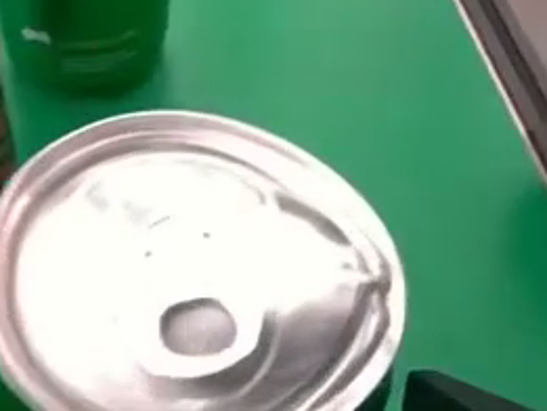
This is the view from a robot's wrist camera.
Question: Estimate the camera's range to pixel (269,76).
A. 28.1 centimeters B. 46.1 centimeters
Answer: A. 28.1 centimeters

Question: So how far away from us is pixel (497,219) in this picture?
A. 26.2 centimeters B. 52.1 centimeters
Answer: A. 26.2 centimeters

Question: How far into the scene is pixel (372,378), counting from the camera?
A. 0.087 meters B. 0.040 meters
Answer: A. 0.087 meters

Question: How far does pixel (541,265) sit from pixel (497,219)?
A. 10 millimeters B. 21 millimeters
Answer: B. 21 millimeters

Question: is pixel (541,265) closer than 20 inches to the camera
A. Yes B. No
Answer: A. Yes

